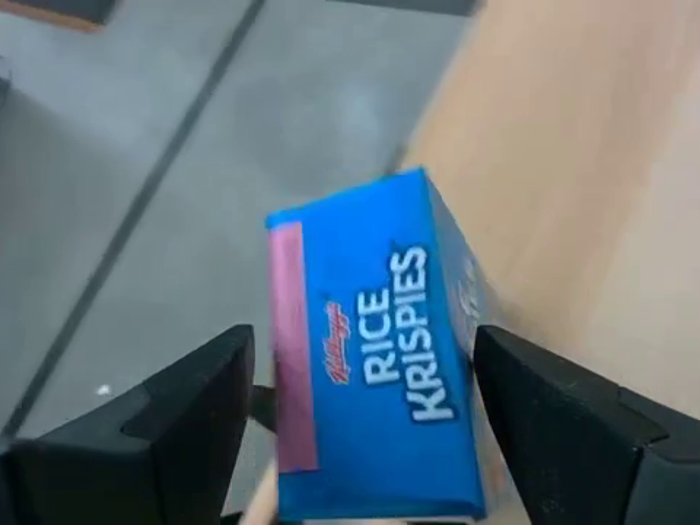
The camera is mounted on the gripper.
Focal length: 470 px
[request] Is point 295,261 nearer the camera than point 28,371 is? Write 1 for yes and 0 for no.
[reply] 1
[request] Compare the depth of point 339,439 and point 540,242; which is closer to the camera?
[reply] point 339,439
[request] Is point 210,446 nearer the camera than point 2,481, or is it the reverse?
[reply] point 2,481
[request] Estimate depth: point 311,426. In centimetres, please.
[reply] 9.6
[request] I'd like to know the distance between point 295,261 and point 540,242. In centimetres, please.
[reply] 13.8
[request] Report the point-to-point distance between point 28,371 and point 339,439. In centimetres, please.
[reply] 196.1
